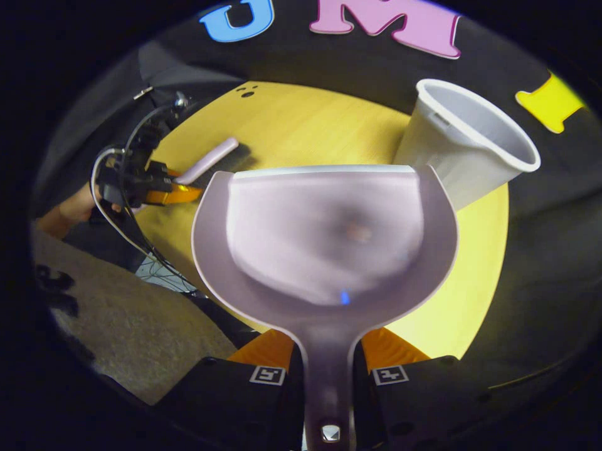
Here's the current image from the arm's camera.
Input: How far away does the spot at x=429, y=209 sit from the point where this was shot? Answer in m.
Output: 0.145
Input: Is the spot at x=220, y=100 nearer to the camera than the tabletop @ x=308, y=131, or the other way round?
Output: tabletop @ x=308, y=131
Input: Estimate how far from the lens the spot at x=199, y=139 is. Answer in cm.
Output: 50.0
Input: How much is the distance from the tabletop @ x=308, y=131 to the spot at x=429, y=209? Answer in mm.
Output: 409
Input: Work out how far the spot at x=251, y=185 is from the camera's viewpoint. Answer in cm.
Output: 18.4
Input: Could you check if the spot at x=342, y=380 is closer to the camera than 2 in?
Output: no
